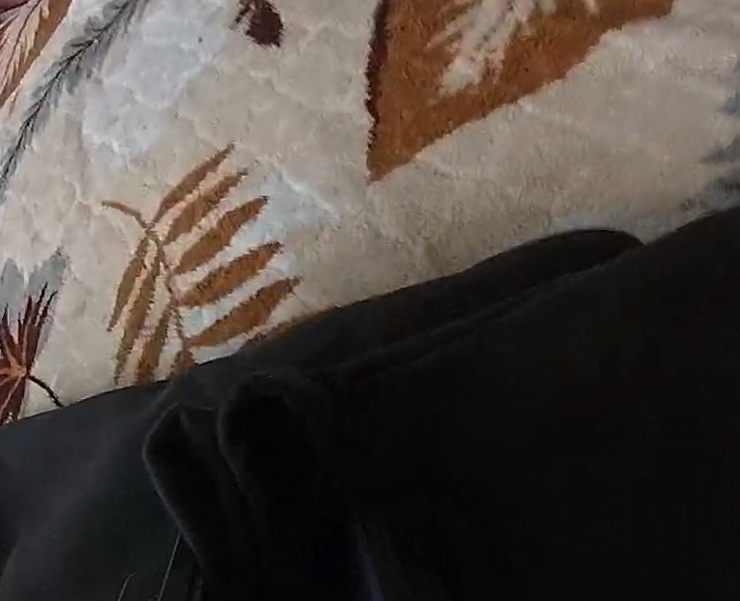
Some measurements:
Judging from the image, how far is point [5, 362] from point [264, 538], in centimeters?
24.9 centimetres
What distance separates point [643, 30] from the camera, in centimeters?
15.2 centimetres
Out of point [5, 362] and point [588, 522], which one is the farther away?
Point [5, 362]
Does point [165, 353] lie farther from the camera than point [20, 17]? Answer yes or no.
No
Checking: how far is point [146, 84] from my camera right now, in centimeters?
26.4 centimetres
